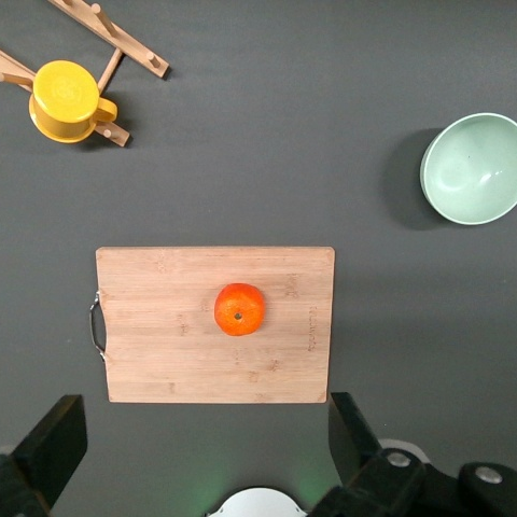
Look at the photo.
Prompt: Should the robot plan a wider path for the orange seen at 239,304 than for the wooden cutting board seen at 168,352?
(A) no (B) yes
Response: (A) no

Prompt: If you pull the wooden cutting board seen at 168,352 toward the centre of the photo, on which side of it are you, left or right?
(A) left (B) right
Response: (B) right

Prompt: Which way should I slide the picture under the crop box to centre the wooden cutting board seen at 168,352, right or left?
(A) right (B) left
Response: (A) right

